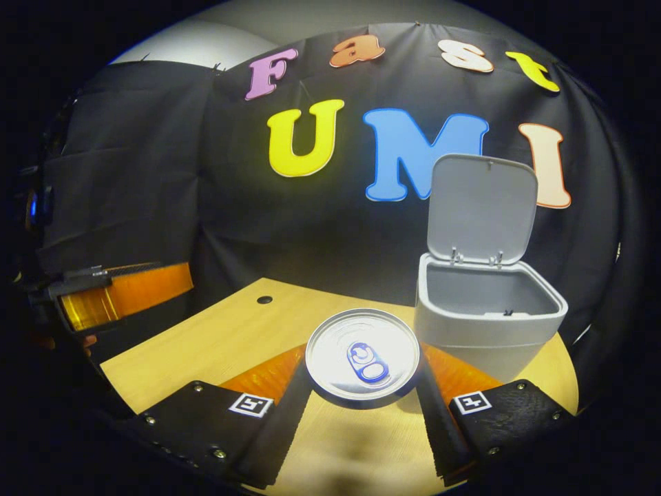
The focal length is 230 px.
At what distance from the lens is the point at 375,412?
278 millimetres

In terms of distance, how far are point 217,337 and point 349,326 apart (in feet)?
1.70

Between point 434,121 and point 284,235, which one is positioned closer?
point 434,121

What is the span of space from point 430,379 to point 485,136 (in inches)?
24.75

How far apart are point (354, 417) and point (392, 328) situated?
1.022 ft

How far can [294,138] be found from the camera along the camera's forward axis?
0.63 meters

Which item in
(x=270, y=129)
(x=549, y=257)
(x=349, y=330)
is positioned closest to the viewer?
(x=349, y=330)

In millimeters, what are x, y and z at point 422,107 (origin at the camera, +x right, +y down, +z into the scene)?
(232, -447, 450)

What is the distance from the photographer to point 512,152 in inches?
14.86

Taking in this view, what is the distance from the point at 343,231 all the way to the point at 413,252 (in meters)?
0.21

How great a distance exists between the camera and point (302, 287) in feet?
2.49

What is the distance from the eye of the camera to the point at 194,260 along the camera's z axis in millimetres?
890

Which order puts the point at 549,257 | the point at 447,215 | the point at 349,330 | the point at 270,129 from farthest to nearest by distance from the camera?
the point at 270,129 > the point at 549,257 > the point at 447,215 > the point at 349,330

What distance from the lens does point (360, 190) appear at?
0.59 metres

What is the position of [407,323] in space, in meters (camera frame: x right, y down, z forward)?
(0.200, 0.230, 0.531)

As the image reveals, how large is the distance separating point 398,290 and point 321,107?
0.69 meters

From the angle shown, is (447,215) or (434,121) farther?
(434,121)

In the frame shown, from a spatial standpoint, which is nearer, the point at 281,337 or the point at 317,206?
the point at 281,337

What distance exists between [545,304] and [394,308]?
0.45m

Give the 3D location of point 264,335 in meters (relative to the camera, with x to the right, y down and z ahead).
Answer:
(-0.175, 0.249, 0.505)

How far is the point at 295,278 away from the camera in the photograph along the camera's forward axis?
768mm

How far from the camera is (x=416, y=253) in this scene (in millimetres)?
570

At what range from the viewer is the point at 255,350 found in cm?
45.0
